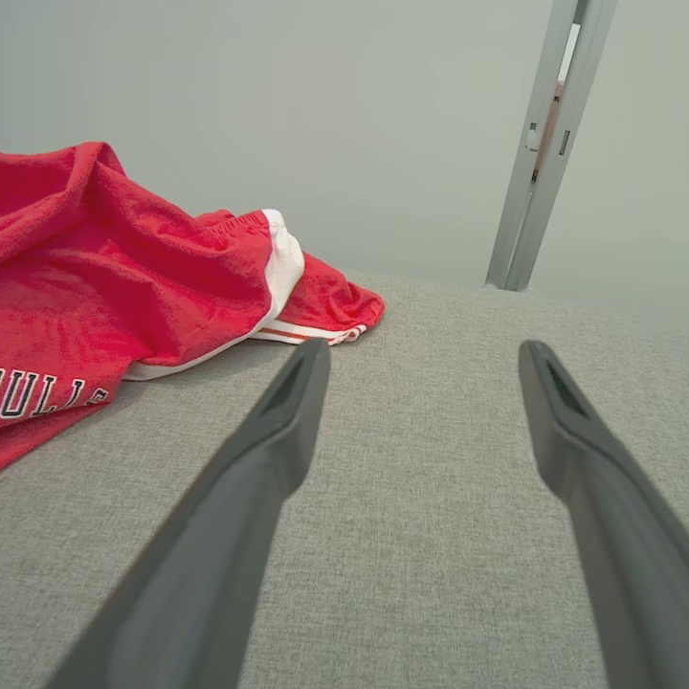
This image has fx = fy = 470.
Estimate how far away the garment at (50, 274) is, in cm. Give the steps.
Actual size ≈ 15.1 cm
Endpoints: (5, 155), (101, 406)
Size in the image = √((101 − 5)² + (406 − 155)²) = 269 px
Depth = focal length × actual size ÷ size in the image = 470 × 15.1 ÷ 269 = 26.4 cm
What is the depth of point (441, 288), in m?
0.457
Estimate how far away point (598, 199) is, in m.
0.735
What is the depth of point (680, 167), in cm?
70.8
